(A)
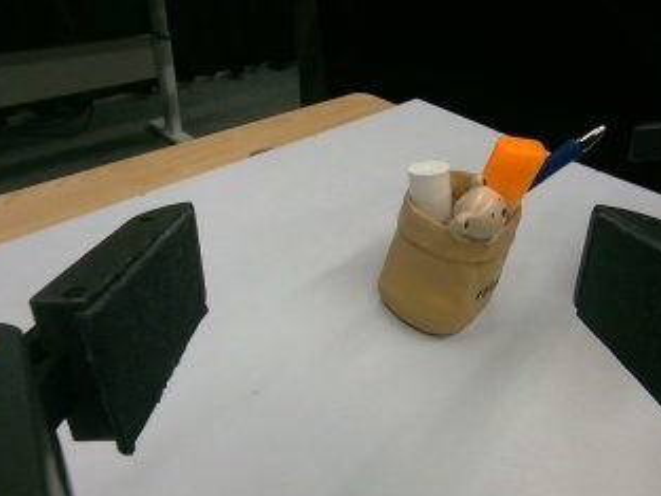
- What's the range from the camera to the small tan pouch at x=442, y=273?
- approximately 26.3 cm
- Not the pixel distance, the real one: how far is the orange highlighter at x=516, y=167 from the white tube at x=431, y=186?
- approximately 4.6 cm
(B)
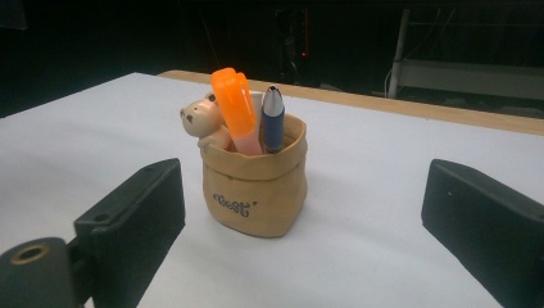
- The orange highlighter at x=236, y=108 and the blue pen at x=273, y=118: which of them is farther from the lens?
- the orange highlighter
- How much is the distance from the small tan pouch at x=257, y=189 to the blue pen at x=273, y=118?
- approximately 6.7 cm
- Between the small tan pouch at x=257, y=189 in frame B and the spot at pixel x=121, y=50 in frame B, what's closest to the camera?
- the small tan pouch at x=257, y=189 in frame B
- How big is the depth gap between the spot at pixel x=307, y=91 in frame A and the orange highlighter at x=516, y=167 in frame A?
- approximately 133.6 cm
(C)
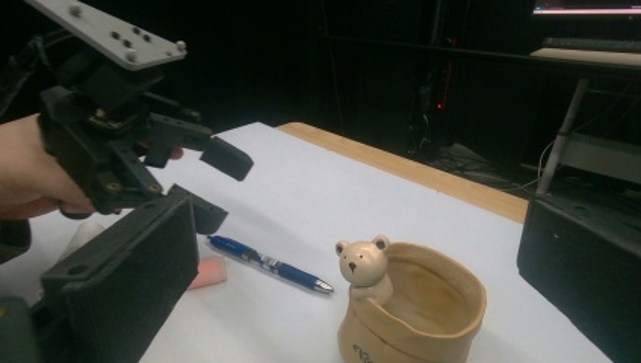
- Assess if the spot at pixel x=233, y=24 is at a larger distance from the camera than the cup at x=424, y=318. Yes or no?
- yes
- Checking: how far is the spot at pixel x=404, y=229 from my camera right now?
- approximately 36.8 cm
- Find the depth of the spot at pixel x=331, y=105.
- approximately 155.1 cm
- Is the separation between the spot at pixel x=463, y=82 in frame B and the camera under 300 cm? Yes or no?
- yes
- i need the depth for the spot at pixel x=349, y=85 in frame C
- approximately 151.7 cm
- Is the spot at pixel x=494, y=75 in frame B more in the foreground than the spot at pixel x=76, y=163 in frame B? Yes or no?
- no
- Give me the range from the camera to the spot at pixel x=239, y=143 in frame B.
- approximately 18.0 cm
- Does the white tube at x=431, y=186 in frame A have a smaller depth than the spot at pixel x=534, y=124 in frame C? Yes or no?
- yes
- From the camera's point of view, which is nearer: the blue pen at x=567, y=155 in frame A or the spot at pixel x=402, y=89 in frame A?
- the blue pen at x=567, y=155 in frame A
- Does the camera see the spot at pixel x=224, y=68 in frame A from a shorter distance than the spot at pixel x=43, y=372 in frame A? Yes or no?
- no
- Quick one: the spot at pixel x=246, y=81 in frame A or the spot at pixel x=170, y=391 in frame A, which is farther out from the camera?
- the spot at pixel x=246, y=81 in frame A
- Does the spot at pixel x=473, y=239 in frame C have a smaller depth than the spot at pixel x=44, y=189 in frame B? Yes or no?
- no
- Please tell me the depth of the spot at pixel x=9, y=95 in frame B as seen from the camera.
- approximately 81.8 cm
